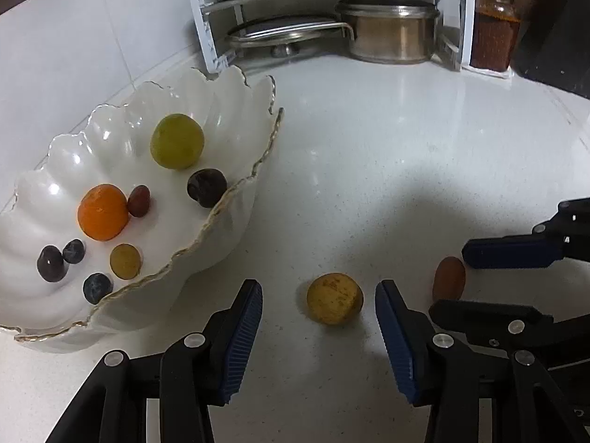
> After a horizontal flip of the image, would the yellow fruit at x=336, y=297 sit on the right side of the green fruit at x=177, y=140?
No
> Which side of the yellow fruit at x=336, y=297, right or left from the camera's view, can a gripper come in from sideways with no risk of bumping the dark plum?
Right
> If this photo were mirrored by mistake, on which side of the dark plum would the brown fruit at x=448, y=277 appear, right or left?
Left
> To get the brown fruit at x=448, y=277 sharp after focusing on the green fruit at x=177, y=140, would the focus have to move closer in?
Yes
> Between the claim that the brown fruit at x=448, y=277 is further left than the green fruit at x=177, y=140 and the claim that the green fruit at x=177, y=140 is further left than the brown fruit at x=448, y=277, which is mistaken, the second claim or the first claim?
The first claim
